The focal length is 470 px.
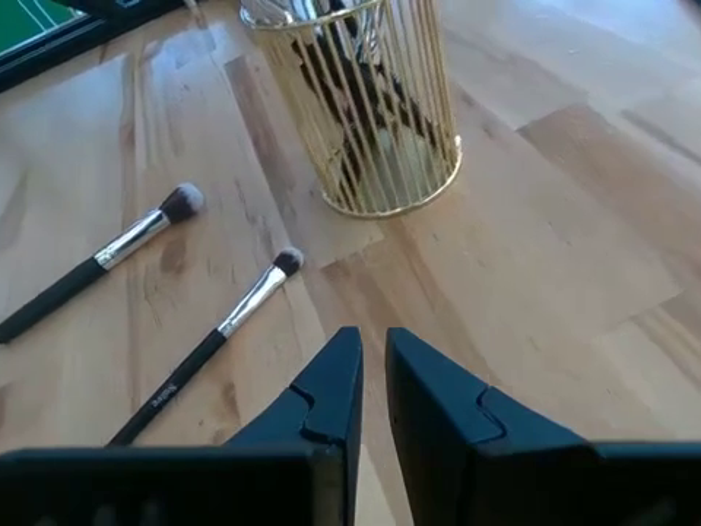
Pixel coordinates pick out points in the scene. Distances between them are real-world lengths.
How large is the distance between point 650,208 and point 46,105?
567mm

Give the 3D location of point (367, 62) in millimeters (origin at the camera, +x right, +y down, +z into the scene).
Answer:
(7, -81, 191)

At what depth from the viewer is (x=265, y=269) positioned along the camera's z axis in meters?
0.244

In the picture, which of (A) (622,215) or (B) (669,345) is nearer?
(B) (669,345)

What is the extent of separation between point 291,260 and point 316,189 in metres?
0.058

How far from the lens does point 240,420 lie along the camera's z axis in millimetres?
192

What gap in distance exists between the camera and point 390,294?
0.693ft

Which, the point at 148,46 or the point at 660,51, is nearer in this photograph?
the point at 660,51

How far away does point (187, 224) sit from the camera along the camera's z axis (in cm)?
28.9

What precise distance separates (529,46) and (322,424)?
313 mm

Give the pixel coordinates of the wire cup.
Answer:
(373, 161)

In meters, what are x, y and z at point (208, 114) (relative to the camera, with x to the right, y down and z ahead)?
(-0.114, -0.118, 0.375)

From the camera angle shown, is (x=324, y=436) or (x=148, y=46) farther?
(x=148, y=46)

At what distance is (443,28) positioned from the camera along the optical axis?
1.157 ft

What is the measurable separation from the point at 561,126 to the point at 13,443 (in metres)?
0.312

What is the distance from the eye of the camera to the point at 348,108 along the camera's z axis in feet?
0.675

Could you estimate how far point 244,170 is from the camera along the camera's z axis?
1.012 feet

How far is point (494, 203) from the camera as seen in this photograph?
0.749 ft
